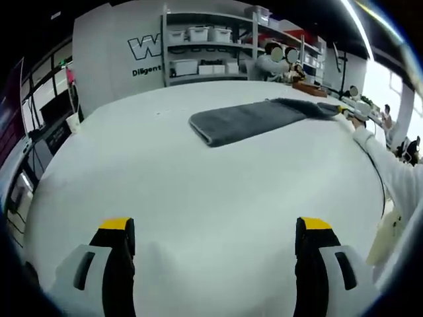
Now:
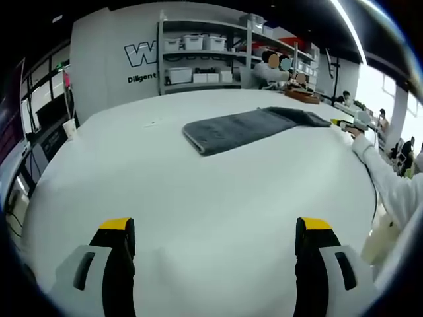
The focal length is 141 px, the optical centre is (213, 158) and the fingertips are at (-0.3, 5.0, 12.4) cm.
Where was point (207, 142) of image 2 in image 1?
[215, 133]
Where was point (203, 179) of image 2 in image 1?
[211, 171]
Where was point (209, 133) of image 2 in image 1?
[217, 124]
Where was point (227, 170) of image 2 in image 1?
[236, 162]
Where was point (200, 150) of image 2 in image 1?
[208, 141]
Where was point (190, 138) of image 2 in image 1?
[197, 128]
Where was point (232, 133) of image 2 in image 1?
[241, 124]
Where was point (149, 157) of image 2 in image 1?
[154, 149]
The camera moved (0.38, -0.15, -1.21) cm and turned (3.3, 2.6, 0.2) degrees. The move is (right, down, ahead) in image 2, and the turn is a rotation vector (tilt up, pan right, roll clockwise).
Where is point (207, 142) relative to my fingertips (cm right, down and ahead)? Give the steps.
In image 1: (215, 133)
Lens distortion: small
Corrected for the turn = (215, 133) rotated by (-3.3, -2.6, -0.2) degrees = (209, 141)
Disparity in x = 209 - 207 = 2 px, too small to triangulate
Depth ~ 30.1 cm
Right of the camera = (x - centre x) * depth / focal length = (207 - 213) * 30.1 / 141 = -1.3 cm
Down from the camera = (y - centre y) * depth / focal length = (142 - 158) * 30.1 / 141 = -3.4 cm
From the fingertips = (right, down, depth) - fingertips = (-1.3, -3.4, 30.1) - (-0.3, 5.0, 12.4) = (-1.0, -8.4, 17.7) cm
Between the fingers? no
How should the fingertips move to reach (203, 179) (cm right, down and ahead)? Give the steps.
In image 1: (211, 171)
Lens distortion: small
Corrected for the turn = (211, 171) rotated by (-3.3, -2.6, -0.2) degrees = (205, 179)
Disparity in x = 205 - 203 = 2 px, too small to triangulate
Depth ~ 22.8 cm
Right of the camera = (x - centre x) * depth / focal length = (203 - 213) * 22.8 / 141 = -1.6 cm
Down from the camera = (y - centre y) * depth / focal length = (179 - 158) * 22.8 / 141 = 3.4 cm
From the fingertips = (right, down, depth) - fingertips = (-1.6, 3.4, 22.8) - (-0.3, 5.0, 12.4) = (-1.3, -1.6, 10.4) cm
Between the fingers? no
